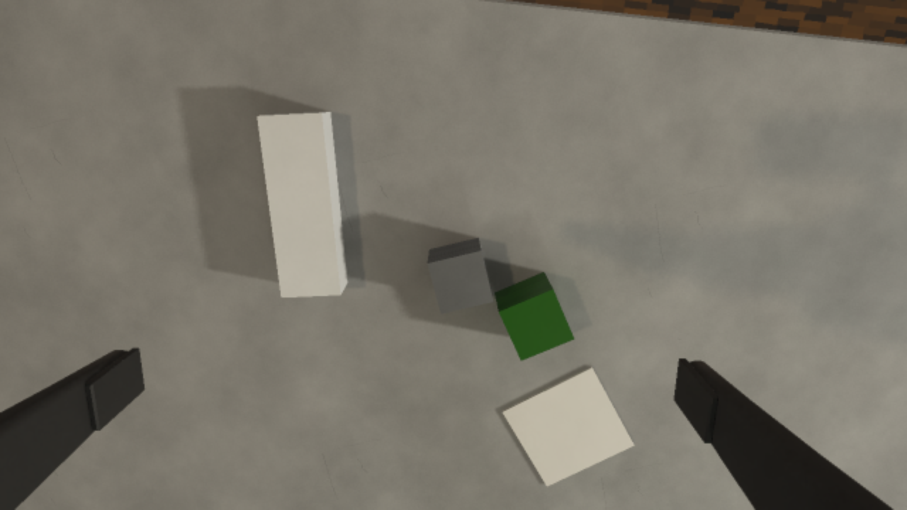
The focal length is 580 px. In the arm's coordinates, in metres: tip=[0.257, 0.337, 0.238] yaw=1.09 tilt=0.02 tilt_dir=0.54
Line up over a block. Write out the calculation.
Block: pixel (303, 203)
Where the gripper would land: (437, 185)
Error right in the picture ≈ -0.080 m
Error up in the picture ≈ -0.009 m
Picture right, in the arm's axes = (cos(yaw), sin(yaw)) = (cos(1.09), sin(1.09)) = (0.462, 0.887)
Picture up, in the arm's axes = (-sin(yaw), cos(yaw)) = (-0.887, 0.462)
Move = error right × picture right + error up × picture up = -0.080 × (0.462, 0.887) + (-0.009) × (-0.887, 0.462) = (-0.029, -0.075) m
New position = tip + move = (0.257, 0.337) + (-0.029, -0.075) = (0.228, 0.262) m
Distance to move = √((-0.029)² + (-0.075)²) = 0.080 m
Already lined up (within 0.02 m)? 0.080 ≥ 0.02, so no
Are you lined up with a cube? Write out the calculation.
Cube: pixel (459, 275)
Where the gripper would land: (437, 185)
Error right in the picture ≈ 0.015 m
Error up in the picture ≈ -0.050 m
Picture right, in the arm's axes = (cos(yaw), sin(yaw)) = (cos(1.09), sin(1.09)) = (0.462, 0.887)
Picture up, in the arm's axes = (-sin(yaw), cos(yaw)) = (-0.887, 0.462)
Move = error right × picture right + error up × picture up = 0.015 × (0.462, 0.887) + (-0.050) × (-0.887, 0.462) = (0.051, -0.010) m
New position = tip + move = (0.257, 0.337) + (0.051, -0.010) = (0.308, 0.327) m
Distance to move = √(0.051² + (-0.010)²) = 0.052 m
Lined up (within 0.02 m)? 0.052 ≥ 0.02, so no
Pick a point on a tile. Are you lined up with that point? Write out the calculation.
Tile: pixel (569, 427)
Where the gripper would land: (437, 185)
Error right in the picture ≈ 0.095 m
Error up in the picture ≈ -0.174 m
Picture right, in the arm's axes = (cos(yaw), sin(yaw)) = (cos(1.09), sin(1.09)) = (0.462, 0.887)
Picture up, in the arm's axes = (-sin(yaw), cos(yaw)) = (-0.887, 0.462)
Move = error right × picture right + error up × picture up = 0.095 × (0.462, 0.887) + (-0.174) × (-0.887, 0.462) = (0.198, 0.004) m
New position = tip + move = (0.257, 0.337) + (0.198, 0.004) = (0.455, 0.341) m
Distance to move = √(0.198² + 0.004²) = 0.198 m
Lined up (within 0.02 m)? 0.198 ≥ 0.02, so no
